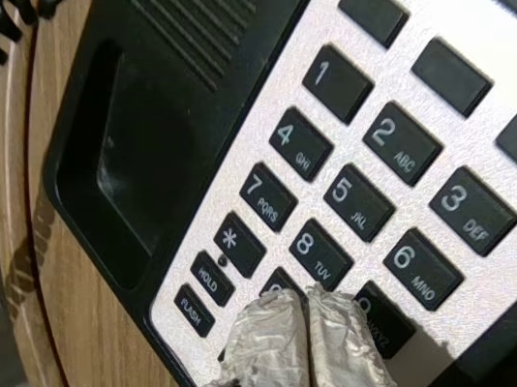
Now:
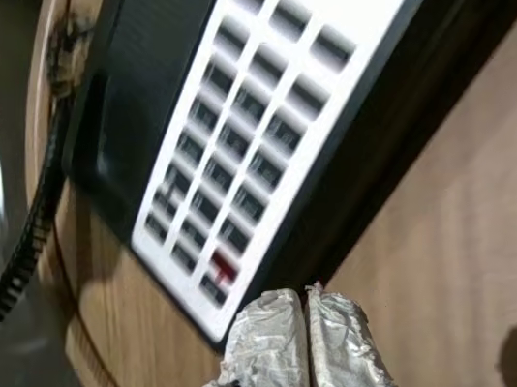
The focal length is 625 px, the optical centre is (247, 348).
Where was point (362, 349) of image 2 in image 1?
on the gripper
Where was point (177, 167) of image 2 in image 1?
[248, 240]
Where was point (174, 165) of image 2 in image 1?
[243, 236]
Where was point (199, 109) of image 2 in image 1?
[302, 152]
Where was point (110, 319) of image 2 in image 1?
out of view
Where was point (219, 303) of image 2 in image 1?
out of view
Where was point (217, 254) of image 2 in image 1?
out of view
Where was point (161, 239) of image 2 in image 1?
[209, 345]
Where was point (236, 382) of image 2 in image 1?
on the gripper
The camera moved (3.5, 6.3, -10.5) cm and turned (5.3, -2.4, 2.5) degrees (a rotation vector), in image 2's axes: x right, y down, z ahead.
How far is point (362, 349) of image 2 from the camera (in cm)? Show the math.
Match in image 1: it moves with the camera, so can't triangulate
Estimated depth ≈ 10.3 cm
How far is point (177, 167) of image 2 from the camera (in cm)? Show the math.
Match in image 1: (248, 240)
Lens distortion: small
With the camera's turn undone = (248, 240) rotated by (-5.3, 2.4, -2.5) degrees = (271, 298)
Shift in y = 298 - 167 = 131 px
Pixels from centre = 298 - 348 = -50 px
Depth = (focal length * move down - pixels from centre * move ahead) / shift = (625 * 6.3 - (-50) * (-10.5)) / 131 = (3937.5 - 525) / 131 = 3412.5 / 131 = 26.0 cm
